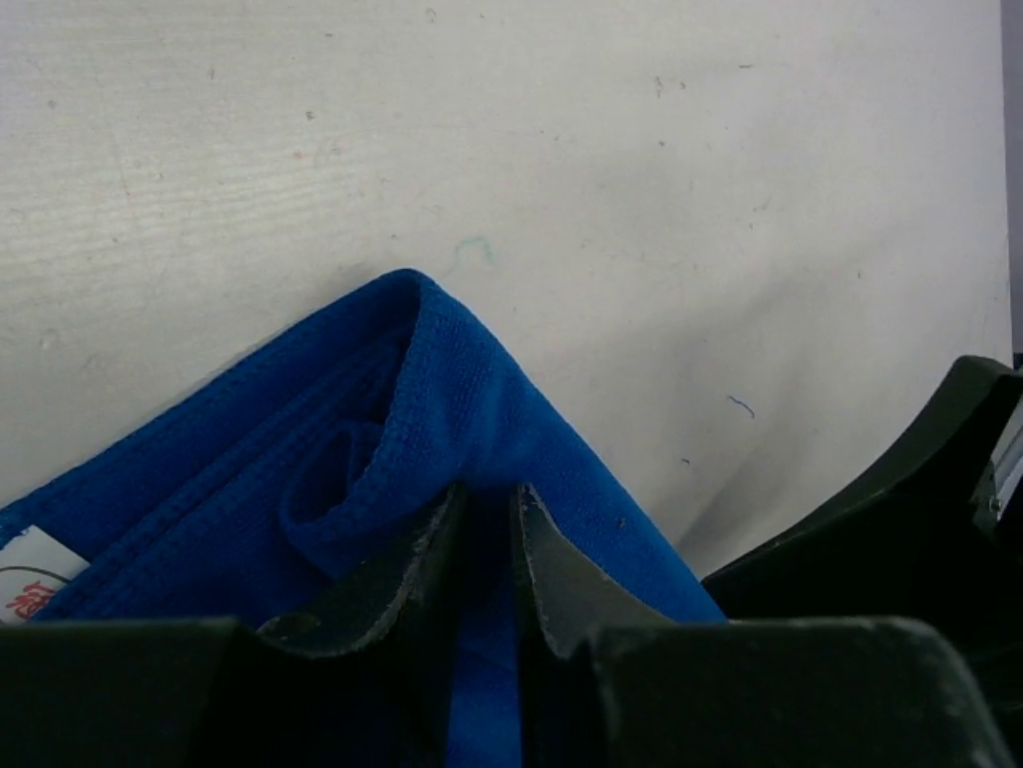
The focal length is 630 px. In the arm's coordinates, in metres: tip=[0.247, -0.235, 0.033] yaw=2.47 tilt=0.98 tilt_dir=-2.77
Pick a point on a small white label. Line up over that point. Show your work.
Small white label: at (40, 567)
Spot straight below the gripper: (487, 492)
Gap right in the picture ≈ -0.085 m
Gap up in the picture ≈ -0.009 m
Picture right, in the arm's axes = (cos(yaw), sin(yaw)) = (cos(2.47), sin(2.47)) = (-0.783, 0.622)
Picture up, in the arm's axes = (-sin(yaw), cos(yaw)) = (-0.622, -0.783)
Move = gap right × picture right + gap up × picture up = -0.085 × (-0.783, 0.622) + (-0.009) × (-0.622, -0.783) = (0.072, -0.046) m
New position = tip + move = (0.247, -0.235) + (0.072, -0.046) = (0.319, -0.281) m
Distance to move = √(0.072² + (-0.046)²) = 0.085 m
Lined up before the move (within 0.02 m)? 0.085 ≥ 0.02, so no
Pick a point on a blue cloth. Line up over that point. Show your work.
Blue cloth: at (250, 495)
Spot straight below the gripper: (487, 492)
Gap right in the picture ≈ -0.048 m
Gap up in the picture ≈ 0.001 m
Picture right, in the arm's axes = (cos(yaw), sin(yaw)) = (cos(2.47), sin(2.47)) = (-0.783, 0.622)
Picture up, in the arm's axes = (-sin(yaw), cos(yaw)) = (-0.622, -0.783)
Move = gap right × picture right + gap up × picture up = -0.048 × (-0.783, 0.622) + 0.001 × (-0.622, -0.783) = (0.037, -0.031) m
New position = tip + move = (0.247, -0.235) + (0.037, -0.031) = (0.284, -0.266) m
Distance to move = √(0.037² + (-0.031)²) = 0.048 m
Lined up before the move (within 0.02 m)? 0.048 ≥ 0.02, so no
